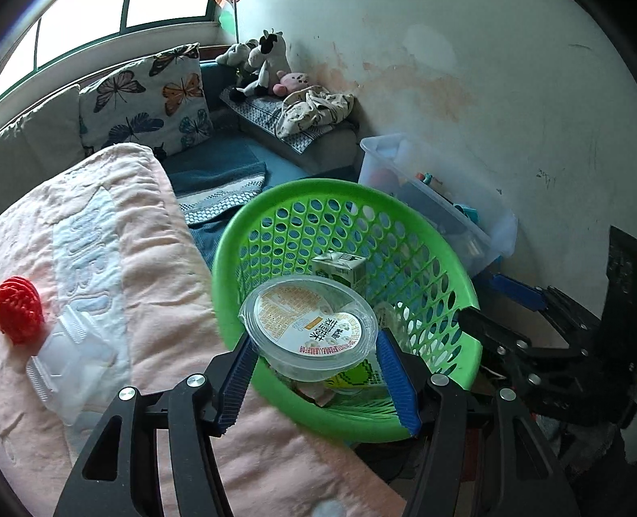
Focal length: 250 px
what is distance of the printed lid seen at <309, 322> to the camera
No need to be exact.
12 cm
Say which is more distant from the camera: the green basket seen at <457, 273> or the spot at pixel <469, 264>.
the spot at pixel <469, 264>
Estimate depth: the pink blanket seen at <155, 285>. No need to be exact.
17 cm
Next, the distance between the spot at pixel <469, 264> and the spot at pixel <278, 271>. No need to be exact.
44 cm
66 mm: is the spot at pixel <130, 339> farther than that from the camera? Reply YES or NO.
YES
